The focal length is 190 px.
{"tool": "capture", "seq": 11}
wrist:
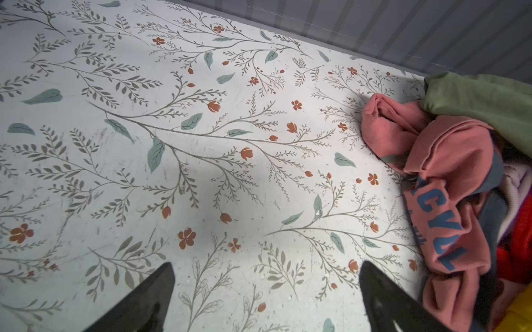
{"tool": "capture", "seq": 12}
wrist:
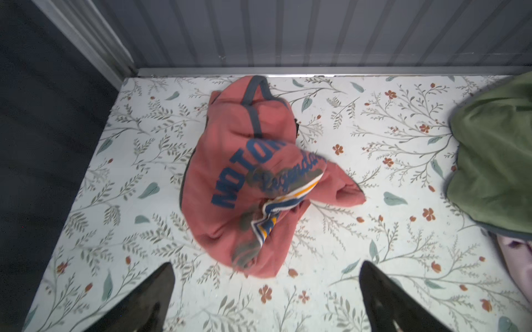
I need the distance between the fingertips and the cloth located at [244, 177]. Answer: The gap is 11.7 cm.
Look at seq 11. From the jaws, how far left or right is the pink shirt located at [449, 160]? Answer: I'd say 20.6 cm right.
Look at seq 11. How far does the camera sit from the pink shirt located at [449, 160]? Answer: The camera is 20.6 cm from the pink shirt located at [449, 160].
